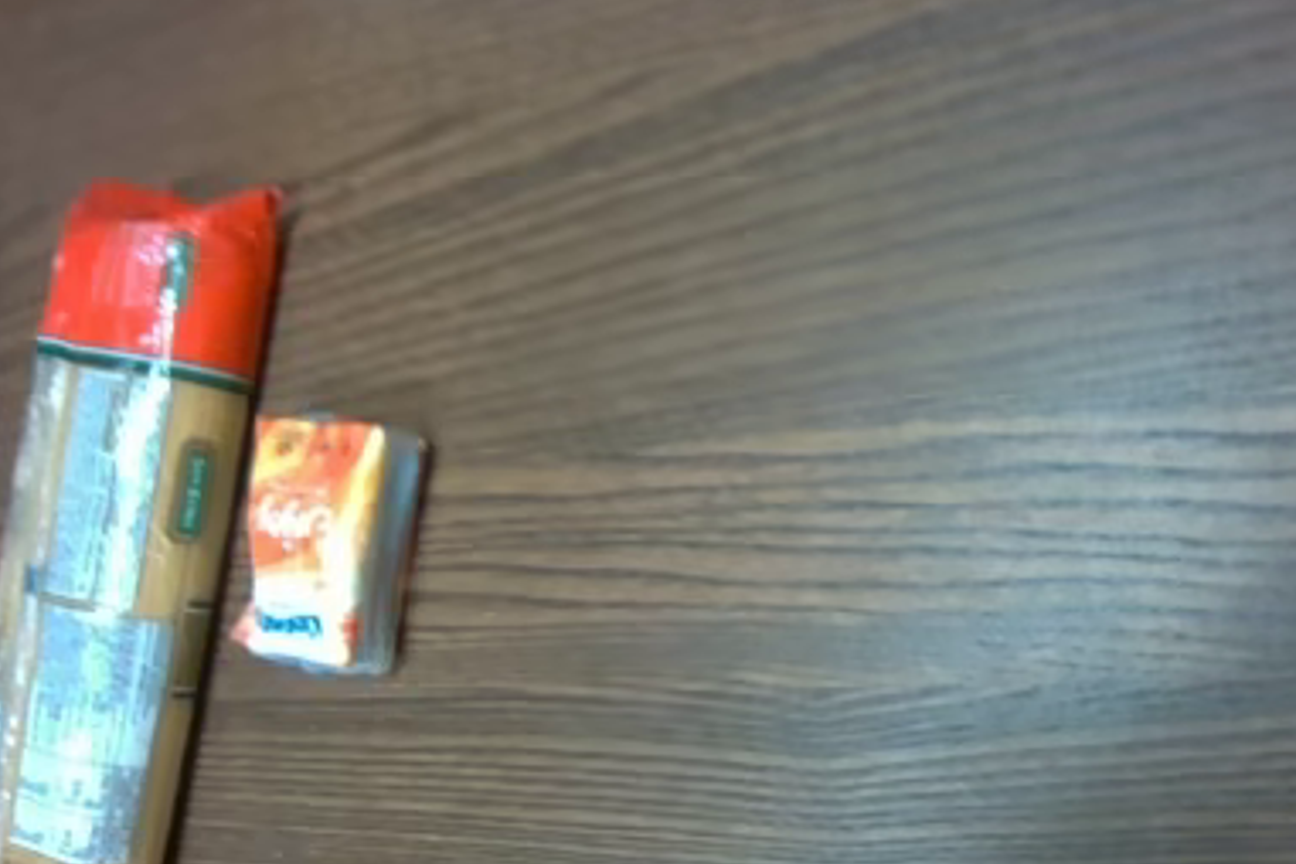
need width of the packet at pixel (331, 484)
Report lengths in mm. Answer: About 47 millimetres.
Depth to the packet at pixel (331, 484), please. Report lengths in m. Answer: About 0.332 metres from the camera.
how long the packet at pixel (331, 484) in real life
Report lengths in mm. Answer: About 75 millimetres.
